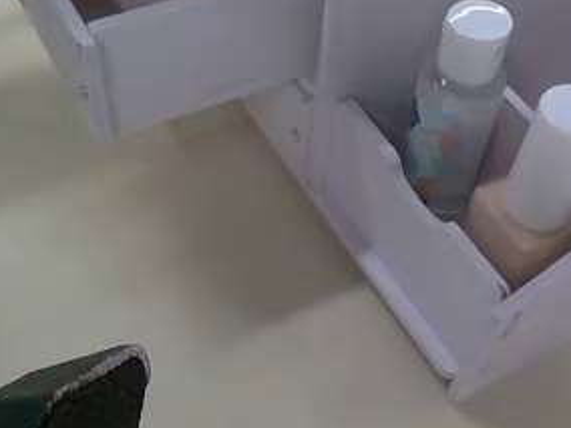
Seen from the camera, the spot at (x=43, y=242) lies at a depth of 33.9 cm.
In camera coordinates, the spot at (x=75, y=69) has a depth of 26.7 cm.
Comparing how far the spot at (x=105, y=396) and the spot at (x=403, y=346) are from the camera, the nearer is the spot at (x=105, y=396).
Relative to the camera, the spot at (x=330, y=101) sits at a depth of 31.2 cm.
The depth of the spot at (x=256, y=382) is 30.5 cm.
